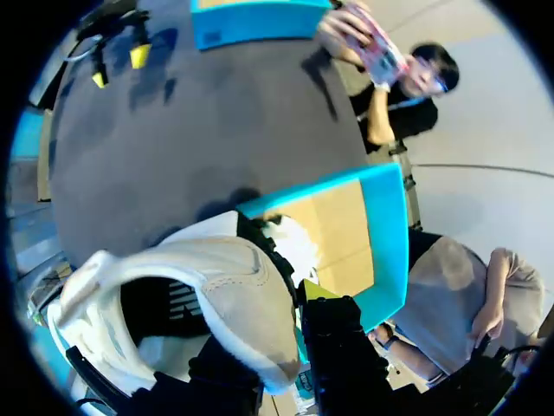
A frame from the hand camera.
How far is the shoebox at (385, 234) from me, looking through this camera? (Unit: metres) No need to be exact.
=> 0.39
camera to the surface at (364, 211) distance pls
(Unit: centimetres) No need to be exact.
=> 44
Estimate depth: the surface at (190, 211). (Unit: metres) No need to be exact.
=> 0.34
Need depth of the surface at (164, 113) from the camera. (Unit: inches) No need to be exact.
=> 11
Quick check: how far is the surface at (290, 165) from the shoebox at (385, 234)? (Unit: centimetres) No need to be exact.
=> 27
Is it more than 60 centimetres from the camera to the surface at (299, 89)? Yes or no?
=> No
